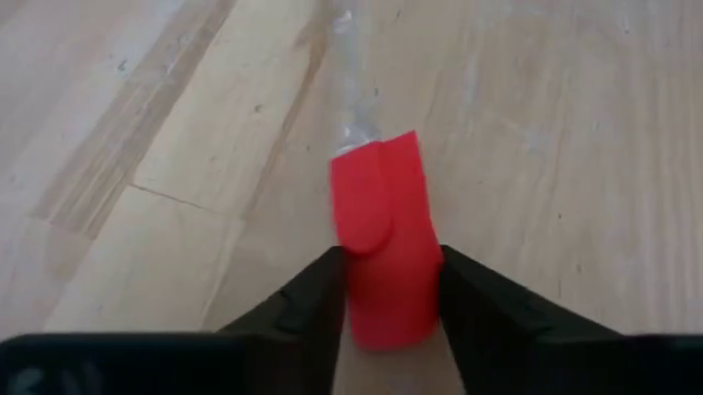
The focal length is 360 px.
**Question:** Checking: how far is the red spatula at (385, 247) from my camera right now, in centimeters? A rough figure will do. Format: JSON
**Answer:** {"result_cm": 10}

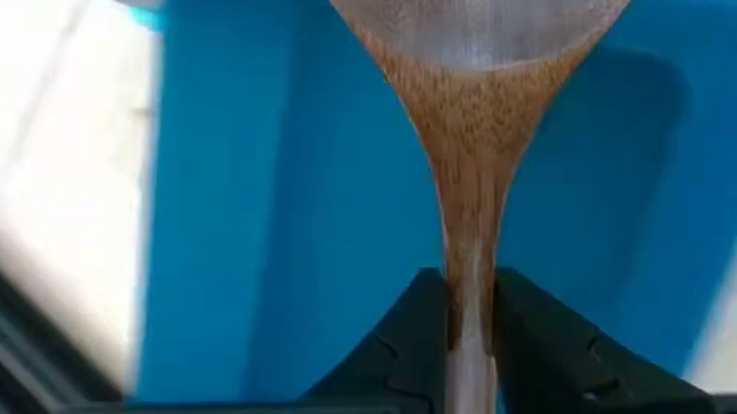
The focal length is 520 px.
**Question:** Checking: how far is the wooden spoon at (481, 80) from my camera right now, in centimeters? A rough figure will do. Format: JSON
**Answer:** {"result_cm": 7}

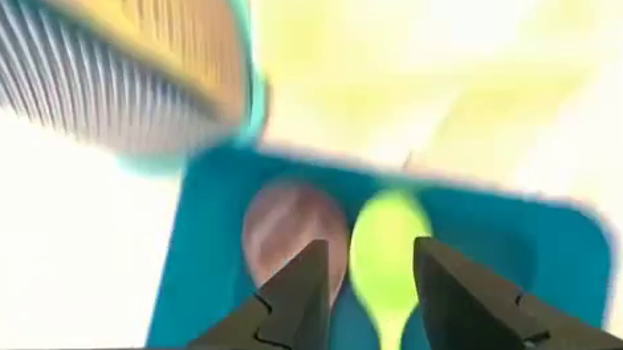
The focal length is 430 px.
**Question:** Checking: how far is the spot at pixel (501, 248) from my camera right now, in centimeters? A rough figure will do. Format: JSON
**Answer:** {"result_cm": 23}

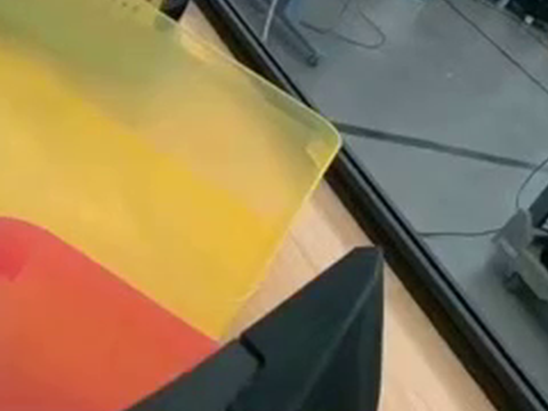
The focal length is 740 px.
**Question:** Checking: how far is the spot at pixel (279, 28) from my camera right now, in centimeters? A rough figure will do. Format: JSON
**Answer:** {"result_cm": 323}

